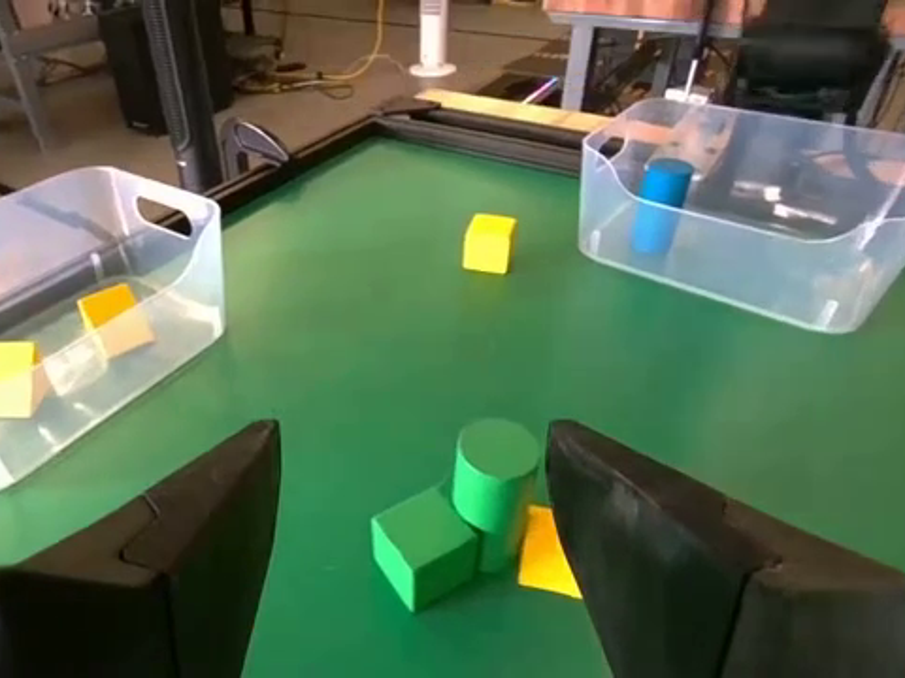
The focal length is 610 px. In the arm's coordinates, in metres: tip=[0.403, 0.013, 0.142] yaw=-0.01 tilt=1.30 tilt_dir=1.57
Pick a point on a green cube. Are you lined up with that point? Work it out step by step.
Green cube: pixel (421, 552)
Going straight down, the gripper lands: below the picture
Offset right in the picture ≈ 0.007 m
Offset up in the picture ≈ 0.061 m
Picture right, in the arm's axes = (cos(yaw), sin(yaw)) = (cos(-0.01), sin(-0.01)) = (1.000, -0.010)
Picture up, in the arm's axes = (-sin(yaw), cos(yaw)) = (0.010, 1.000)
Move = offset right × picture right + offset up × picture up = 0.007 × (1.000, -0.010) + 0.061 × (0.010, 1.000) = (0.008, 0.061) m
New position = tip + move = (0.403, 0.013) + (0.008, 0.061) = (0.411, 0.074) m
Length of the move = √(0.008² + 0.061²) = 0.062 m
Lined up (within 0.02 m)? 0.062 ≥ 0.02, so no
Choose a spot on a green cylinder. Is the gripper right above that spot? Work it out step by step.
Green cylinder: pixel (498, 469)
Going straight down, the gripper lands: below the picture
Offset right in the picture ≈ 0.035 m
Offset up in the picture ≈ 0.073 m
Picture right, in the arm's axes = (cos(yaw), sin(yaw)) = (cos(-0.01), sin(-0.01)) = (1.000, -0.010)
Picture up, in the arm's axes = (-sin(yaw), cos(yaw)) = (0.010, 1.000)
Move = offset right × picture right + offset up × picture up = 0.035 × (1.000, -0.010) + 0.073 × (0.010, 1.000) = (0.036, 0.073) m
New position = tip + move = (0.403, 0.013) + (0.036, 0.073) = (0.439, 0.086) m
Length of the move = √(0.036² + 0.073²) = 0.081 m
Lined up (within 0.02 m)? 0.081 ≥ 0.02, so no
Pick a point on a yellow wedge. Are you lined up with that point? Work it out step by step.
Yellow wedge: pixel (545, 558)
Going straight down, the gripper lands: below the picture
Offset right in the picture ≈ 0.058 m
Offset up in the picture ≈ 0.071 m
Picture right, in the arm's axes = (cos(yaw), sin(yaw)) = (cos(-0.01), sin(-0.01)) = (1.000, -0.010)
Picture up, in the arm's axes = (-sin(yaw), cos(yaw)) = (0.010, 1.000)
Move = offset right × picture right + offset up × picture up = 0.058 × (1.000, -0.010) + 0.071 × (0.010, 1.000) = (0.059, 0.070) m
New position = tip + move = (0.403, 0.013) + (0.059, 0.070) = (0.462, 0.083) m
Length of the move = √(0.059² + 0.070²) = 0.092 m
Lined up (within 0.02 m)? 0.092 ≥ 0.02, so no
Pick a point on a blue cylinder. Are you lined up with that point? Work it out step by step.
Blue cylinder: pixel (668, 200)
Going straight down, the gripper lands: below the picture
Offset right in the picture ≈ 0.191 m
Offset up in the picture ≈ 0.308 m
Picture right, in the arm's axes = (cos(yaw), sin(yaw)) = (cos(-0.01), sin(-0.01)) = (1.000, -0.010)
Picture up, in the arm's axes = (-sin(yaw), cos(yaw)) = (0.010, 1.000)
Move = offset right × picture right + offset up × picture up = 0.191 × (1.000, -0.010) + 0.308 × (0.010, 1.000) = (0.194, 0.306) m
New position = tip + move = (0.403, 0.013) + (0.194, 0.306) = (0.597, 0.319) m
Length of the move = √(0.194² + 0.306²) = 0.362 m
Lined up (within 0.02 m)? 0.362 ≥ 0.02, so no
